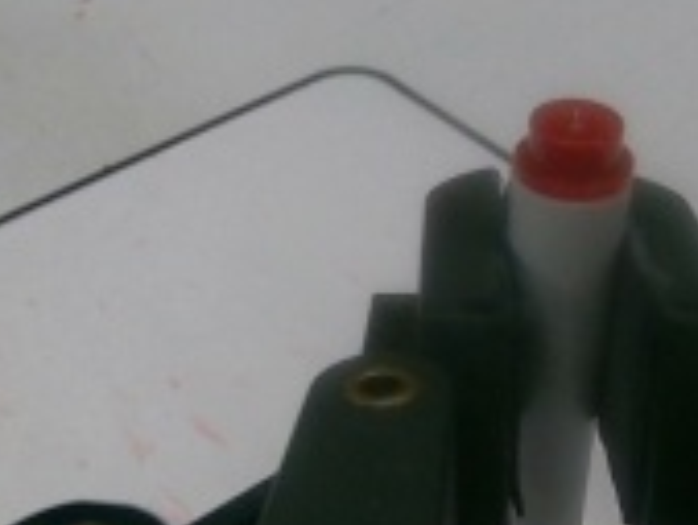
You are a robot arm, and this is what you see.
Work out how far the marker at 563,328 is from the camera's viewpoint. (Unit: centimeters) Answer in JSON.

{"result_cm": 9.1}

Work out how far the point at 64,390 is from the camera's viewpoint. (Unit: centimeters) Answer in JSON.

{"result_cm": 22.0}

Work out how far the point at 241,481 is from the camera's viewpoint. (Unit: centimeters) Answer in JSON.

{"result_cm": 19.9}

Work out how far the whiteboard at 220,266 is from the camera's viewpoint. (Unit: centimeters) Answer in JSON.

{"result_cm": 24.5}

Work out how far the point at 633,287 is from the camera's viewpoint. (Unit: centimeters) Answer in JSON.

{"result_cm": 8.2}

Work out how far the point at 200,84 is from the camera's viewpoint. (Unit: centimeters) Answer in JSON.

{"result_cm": 31.1}

